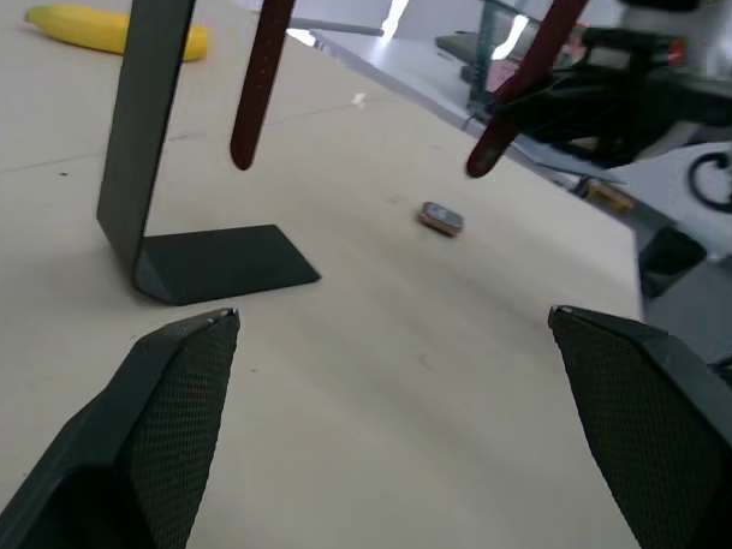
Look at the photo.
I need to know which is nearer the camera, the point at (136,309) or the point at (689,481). the point at (689,481)
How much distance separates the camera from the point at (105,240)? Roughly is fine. 253 millimeters
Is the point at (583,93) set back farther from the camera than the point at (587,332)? yes
